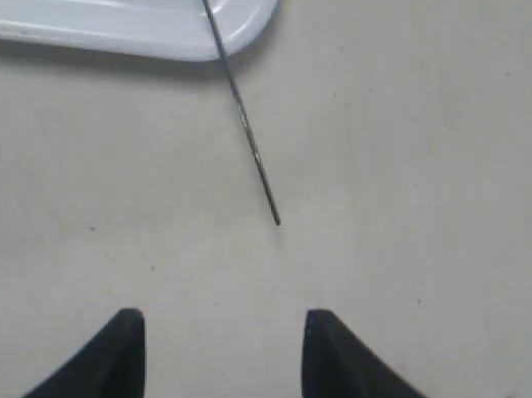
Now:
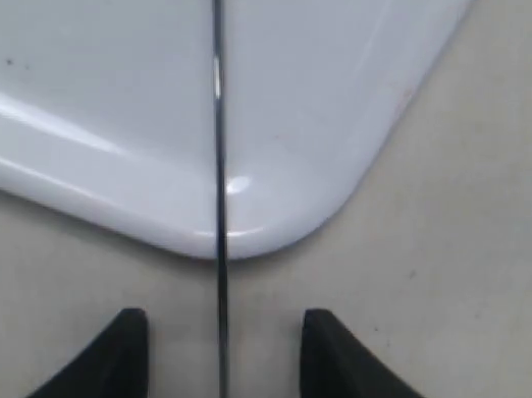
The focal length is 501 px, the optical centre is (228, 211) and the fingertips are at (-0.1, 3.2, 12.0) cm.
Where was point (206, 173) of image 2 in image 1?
[197, 6]
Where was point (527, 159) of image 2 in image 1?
out of view
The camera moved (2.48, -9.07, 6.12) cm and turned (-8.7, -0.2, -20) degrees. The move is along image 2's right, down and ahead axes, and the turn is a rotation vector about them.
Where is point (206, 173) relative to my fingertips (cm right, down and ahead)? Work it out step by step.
Same point in image 1: (197, 6)
Lens distortion: small
Corrected for the turn = (197, 6) rotated by (8.7, 0.2, 20) degrees = (288, -86)
Disparity in y = -86 − 173 = -259 px
Pixels from centre = -86 − 211 = -297 px
Depth = (focal length × move down − pixels from centre × move ahead) ÷ disparity = (501 × (-9.07) − (-297) × 6.12) ÷ (-259) = (-4544.07 − (-1817.64)) ÷ (-259) = -2726.43 ÷ (-259) = 10.5 cm
Right of the camera = (x − centre x) × depth ÷ focal length = (206 − 228) × 10.5 ÷ 501 = -0.5 cm
Down from the camera = (y − centre y) × depth ÷ focal length = (173 − 211) × 10.5 ÷ 501 = -0.8 cm
From the fingertips = (right, down, depth) − fingertips = (-0.5, -0.8, 10.5) − (-0.1, 3.2, 12.0) = (-0.4, -4.0, -1.5) cm
Between the fingers? no
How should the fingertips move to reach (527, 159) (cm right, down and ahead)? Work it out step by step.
Same point in image 1: out of view, so can't triangulate
Depth ≈ 11.8 cm
Right of the camera = (x − centre x) × depth ÷ focal length = (527 − 228) × 11.8 ÷ 501 = 7.0 cm
Down from the camera = (y − centre y) × depth ÷ focal length = (159 − 211) × 11.8 ÷ 501 = -1.2 cm
From the fingertips = (right, down, depth) − fingertips = (7.0, -1.2, 11.8) − (-0.1, 3.2, 12.0) = (7.1, -4.4, -0.2) cm
Between the fingers? no
